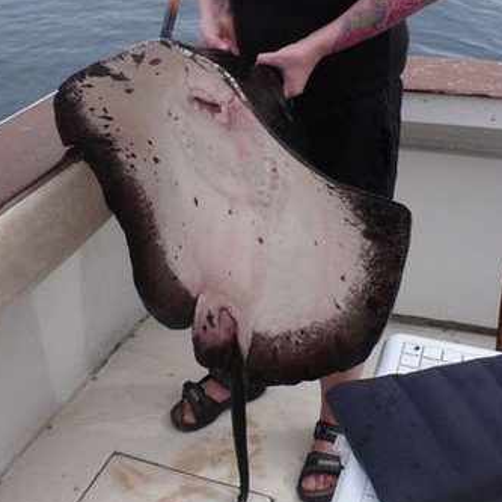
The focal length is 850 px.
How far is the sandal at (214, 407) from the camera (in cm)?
212.6
